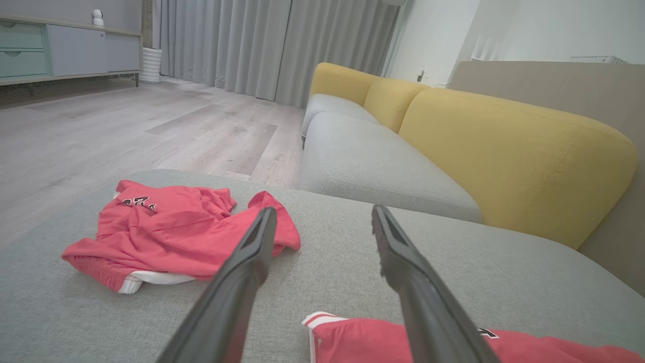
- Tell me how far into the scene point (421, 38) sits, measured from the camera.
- The depth of point (421, 38) is 2.381 meters.
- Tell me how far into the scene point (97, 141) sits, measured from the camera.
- The depth of point (97, 141) is 1.246 meters.
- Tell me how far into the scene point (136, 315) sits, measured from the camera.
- The depth of point (136, 315) is 0.207 meters.
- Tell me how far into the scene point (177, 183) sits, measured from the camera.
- The depth of point (177, 183) is 0.425 meters.
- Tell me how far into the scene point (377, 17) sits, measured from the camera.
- The depth of point (377, 17) is 3.271 meters.
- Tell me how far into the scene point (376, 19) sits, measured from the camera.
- The depth of point (376, 19) is 3.275 meters.
